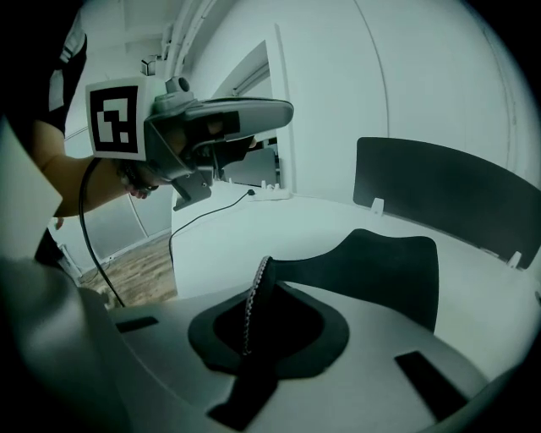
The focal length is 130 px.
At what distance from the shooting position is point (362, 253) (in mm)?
233

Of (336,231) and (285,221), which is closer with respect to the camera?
(336,231)

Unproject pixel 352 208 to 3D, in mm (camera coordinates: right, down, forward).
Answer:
(304, -27, 437)

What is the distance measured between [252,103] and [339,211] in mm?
428

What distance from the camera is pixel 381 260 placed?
0.203m

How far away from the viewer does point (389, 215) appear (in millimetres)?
351

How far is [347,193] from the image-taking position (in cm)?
53.7

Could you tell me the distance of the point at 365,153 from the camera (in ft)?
1.092

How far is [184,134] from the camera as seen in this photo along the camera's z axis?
0.103 m

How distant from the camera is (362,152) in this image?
340 mm

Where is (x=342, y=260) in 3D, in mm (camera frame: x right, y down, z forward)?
(141, 89, 227)

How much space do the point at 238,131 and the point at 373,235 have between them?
1.180 feet

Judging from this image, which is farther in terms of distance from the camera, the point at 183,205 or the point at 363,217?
the point at 363,217

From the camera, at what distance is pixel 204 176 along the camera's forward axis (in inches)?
5.63

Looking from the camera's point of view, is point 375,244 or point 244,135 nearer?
point 244,135

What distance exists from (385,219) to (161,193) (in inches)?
111.41

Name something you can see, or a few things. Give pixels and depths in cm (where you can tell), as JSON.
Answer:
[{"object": "dark divider panel", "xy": [444, 195]}, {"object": "white desk", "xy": [278, 222], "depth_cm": 41.0}, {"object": "desk mat", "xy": [385, 269], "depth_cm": 18.3}, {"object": "black cable", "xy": [208, 213]}]

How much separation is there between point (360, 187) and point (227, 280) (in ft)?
1.588
